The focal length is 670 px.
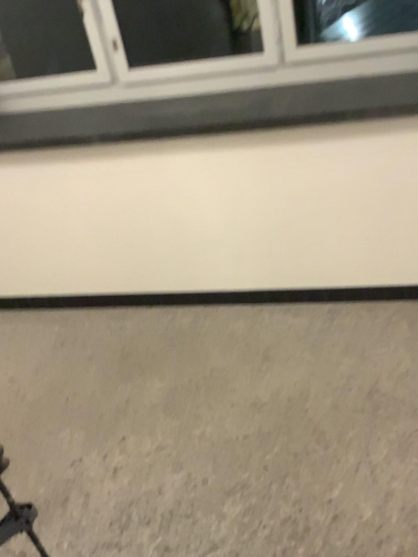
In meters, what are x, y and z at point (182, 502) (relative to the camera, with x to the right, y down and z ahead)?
(-0.10, 0.86, 2.51)

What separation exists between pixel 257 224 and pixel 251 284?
1.12 ft

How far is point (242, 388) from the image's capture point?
2981mm

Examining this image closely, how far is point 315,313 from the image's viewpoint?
3336mm

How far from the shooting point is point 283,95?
307 cm

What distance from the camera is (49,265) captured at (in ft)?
11.8

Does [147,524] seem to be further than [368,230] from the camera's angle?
No

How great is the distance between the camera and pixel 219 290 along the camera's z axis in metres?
3.45

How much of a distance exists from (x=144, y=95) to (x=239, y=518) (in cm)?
200

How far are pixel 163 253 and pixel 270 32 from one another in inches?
45.6

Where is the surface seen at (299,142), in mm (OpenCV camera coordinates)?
(391, -589, 2917)

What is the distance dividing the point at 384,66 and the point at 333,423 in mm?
1580

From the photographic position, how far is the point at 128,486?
262cm

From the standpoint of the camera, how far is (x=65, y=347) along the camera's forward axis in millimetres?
3505

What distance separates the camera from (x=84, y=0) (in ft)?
10.2

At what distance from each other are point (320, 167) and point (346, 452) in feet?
4.06

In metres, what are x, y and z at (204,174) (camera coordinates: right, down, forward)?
(-0.02, -0.48, 3.12)

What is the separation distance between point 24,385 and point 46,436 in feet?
1.42

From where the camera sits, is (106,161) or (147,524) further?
(106,161)

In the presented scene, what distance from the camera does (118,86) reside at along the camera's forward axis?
130 inches
